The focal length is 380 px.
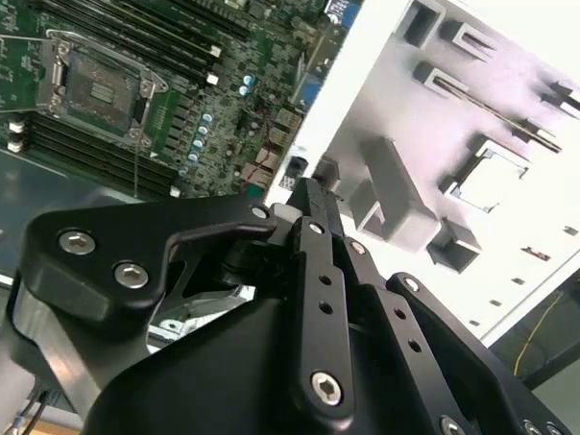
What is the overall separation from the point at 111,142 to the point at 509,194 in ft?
1.29

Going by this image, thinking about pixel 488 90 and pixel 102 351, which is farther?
pixel 488 90

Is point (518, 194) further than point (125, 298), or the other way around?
point (518, 194)

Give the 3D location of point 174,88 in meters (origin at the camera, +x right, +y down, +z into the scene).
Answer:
(-0.100, -0.111, 0.327)

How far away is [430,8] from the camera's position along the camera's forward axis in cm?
26.9

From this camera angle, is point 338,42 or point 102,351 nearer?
point 102,351

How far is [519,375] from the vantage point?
1781 mm

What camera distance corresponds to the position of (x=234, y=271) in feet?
0.35

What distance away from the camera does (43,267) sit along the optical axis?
6.5 centimetres

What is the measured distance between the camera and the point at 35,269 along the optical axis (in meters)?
0.07

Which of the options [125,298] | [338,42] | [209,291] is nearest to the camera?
[125,298]

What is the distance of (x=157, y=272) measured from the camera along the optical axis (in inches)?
2.91

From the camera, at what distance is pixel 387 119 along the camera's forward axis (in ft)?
1.14

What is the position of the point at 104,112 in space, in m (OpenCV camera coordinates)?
(-0.166, -0.094, 0.336)

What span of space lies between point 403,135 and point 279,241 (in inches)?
11.03

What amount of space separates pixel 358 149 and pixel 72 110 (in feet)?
0.87

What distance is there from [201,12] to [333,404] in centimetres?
31.1

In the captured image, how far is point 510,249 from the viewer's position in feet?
1.40

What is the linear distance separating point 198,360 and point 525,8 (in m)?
0.36

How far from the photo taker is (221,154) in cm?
35.8

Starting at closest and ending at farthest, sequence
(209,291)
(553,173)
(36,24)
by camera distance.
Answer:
(209,291) < (36,24) < (553,173)

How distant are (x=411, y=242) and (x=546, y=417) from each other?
169 millimetres

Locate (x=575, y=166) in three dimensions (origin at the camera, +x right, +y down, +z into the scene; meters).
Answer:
(0.282, -0.050, 0.374)
